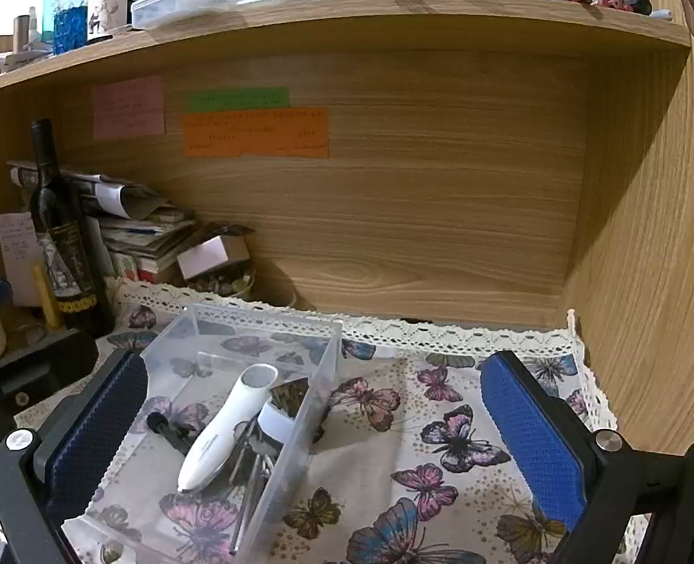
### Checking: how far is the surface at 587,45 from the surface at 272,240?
440 millimeters.

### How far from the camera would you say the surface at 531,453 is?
84 millimeters.

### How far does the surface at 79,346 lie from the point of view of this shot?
117 millimeters.

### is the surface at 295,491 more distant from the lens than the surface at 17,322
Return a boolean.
False

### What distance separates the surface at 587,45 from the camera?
246 millimeters.

